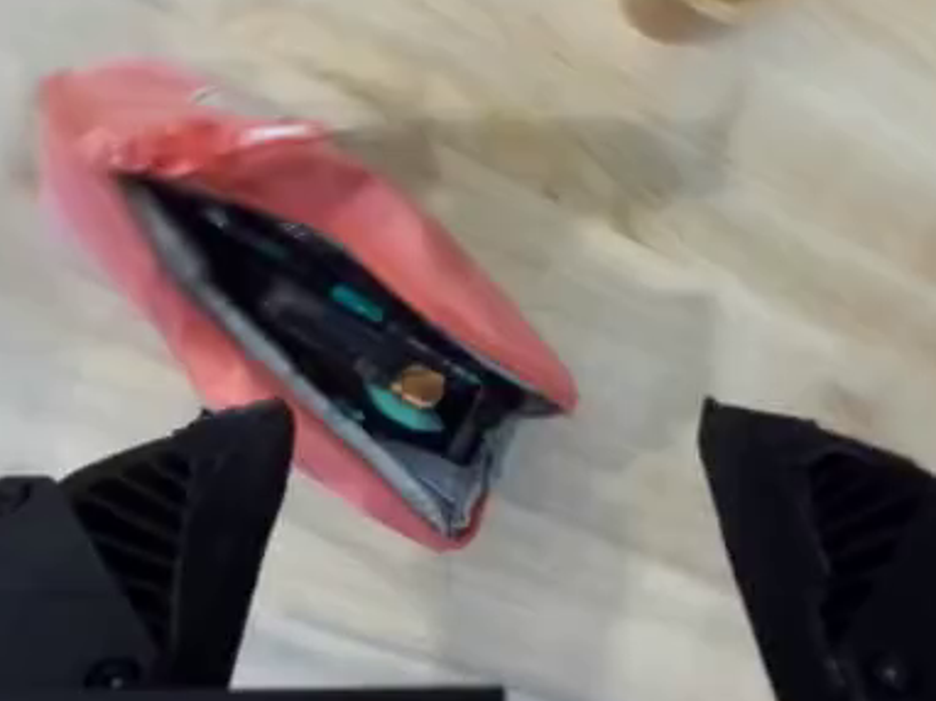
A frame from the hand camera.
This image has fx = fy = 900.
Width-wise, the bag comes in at 10 cm.
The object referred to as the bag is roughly 23 cm long.
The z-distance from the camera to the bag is 36 cm.
